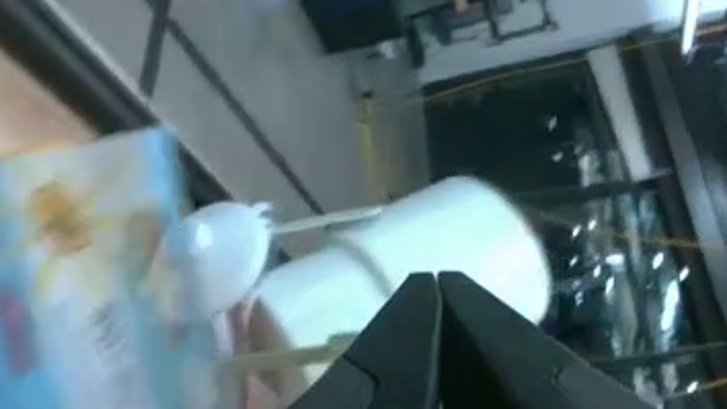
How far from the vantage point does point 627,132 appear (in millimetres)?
4092

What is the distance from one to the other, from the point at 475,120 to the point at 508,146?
0.914 ft

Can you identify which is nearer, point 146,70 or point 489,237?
point 489,237

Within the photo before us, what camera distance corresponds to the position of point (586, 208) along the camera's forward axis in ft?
13.630

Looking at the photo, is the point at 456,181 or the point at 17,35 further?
the point at 456,181

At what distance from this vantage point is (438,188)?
377 mm

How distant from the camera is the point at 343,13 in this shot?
3.103 meters

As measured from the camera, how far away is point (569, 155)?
4.181 meters

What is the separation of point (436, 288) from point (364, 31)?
3203 millimetres

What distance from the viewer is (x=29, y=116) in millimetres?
282

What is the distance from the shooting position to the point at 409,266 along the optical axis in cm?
33.6

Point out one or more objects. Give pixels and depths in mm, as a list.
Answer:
- white tube (438, 251): 345 mm

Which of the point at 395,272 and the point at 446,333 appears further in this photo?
the point at 395,272

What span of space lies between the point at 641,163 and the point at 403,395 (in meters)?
4.362

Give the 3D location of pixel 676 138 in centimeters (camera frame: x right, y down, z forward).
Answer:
(192.3, -40.5, 400.9)

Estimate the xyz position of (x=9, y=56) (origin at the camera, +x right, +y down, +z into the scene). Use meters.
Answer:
(-0.146, -0.061, 0.275)

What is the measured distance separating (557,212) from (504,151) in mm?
518

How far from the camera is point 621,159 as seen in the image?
4098mm
